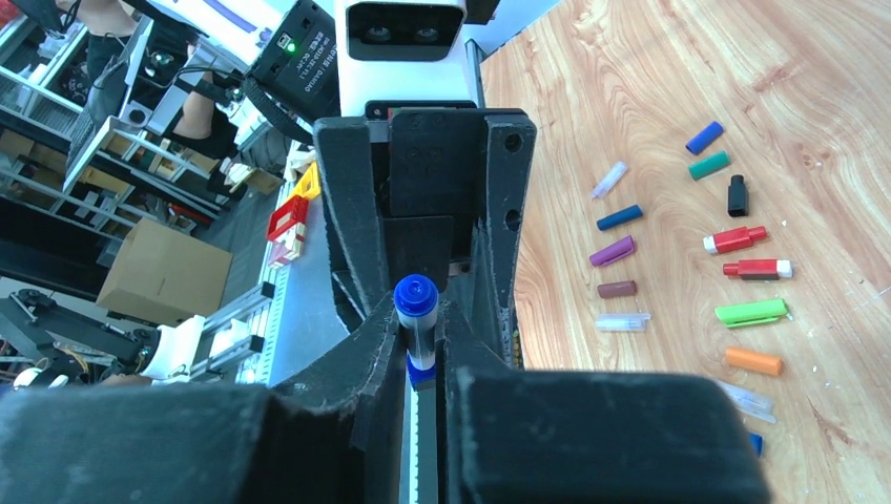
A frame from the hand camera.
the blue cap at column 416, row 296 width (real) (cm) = 1.1
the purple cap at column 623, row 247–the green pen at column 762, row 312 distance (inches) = 4.7
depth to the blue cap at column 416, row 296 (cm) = 11.1
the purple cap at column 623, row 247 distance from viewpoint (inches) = 15.8
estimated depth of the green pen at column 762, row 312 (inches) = 12.1
